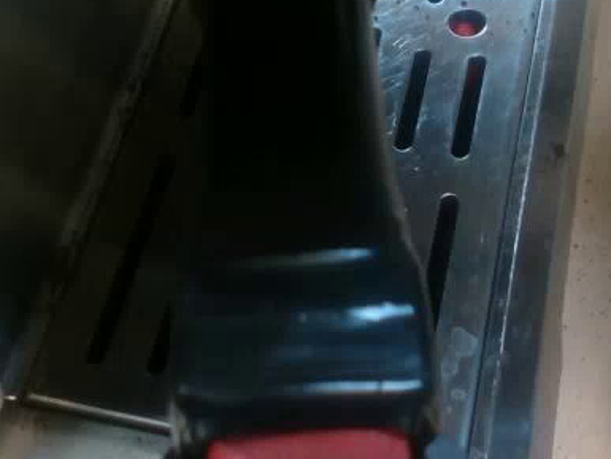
### What's the camera depth reading for the slotted drip tray at <459, 94>? Use centimetres. Tell me briefly.
27.6 centimeters from the camera.

### From where the camera stands, is pixel <215, 429> or pixel <446, 231> closer? Tell me briefly.
Pixel <215, 429> is closest.

### How much further from the camera does pixel <564, 56> appear to be than pixel <0, 210>? Use centimetres. Tell me briefly.
6.4 centimeters farther.

### I'm checking: pixel <86, 401> further than 15 centimeters from the camera? Yes or no?
Yes.

### Estimate the camera's range to pixel <92, 118>. Use centimetres. Tell me briefly.
Roughly 26.3 centimeters from the viewpoint.

### Checking: how far is pixel <137, 15> from my camera right now? Use centimetres. Tell me briefly.
It's about 28.0 centimeters away.

### How far apart are the slotted drip tray at <459, 94> and pixel <137, 15> in real space, point to point? Use centimetres. Tell me briefly.
Approximately 9.5 centimeters.

